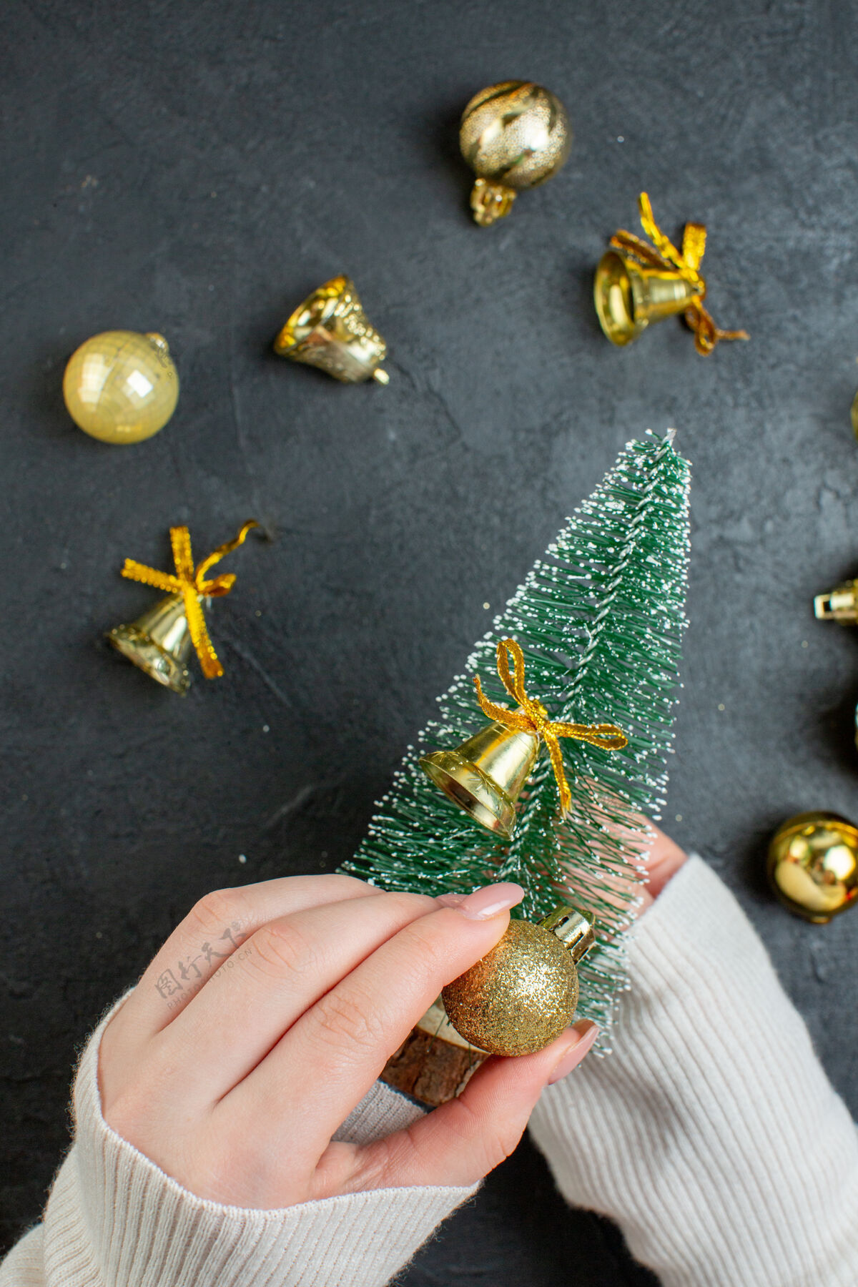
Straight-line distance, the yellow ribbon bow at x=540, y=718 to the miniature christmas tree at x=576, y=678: 2 cm.
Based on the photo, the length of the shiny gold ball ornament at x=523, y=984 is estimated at 4 cm.
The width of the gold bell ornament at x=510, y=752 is 3 cm.
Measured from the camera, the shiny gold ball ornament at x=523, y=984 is 24 cm away.
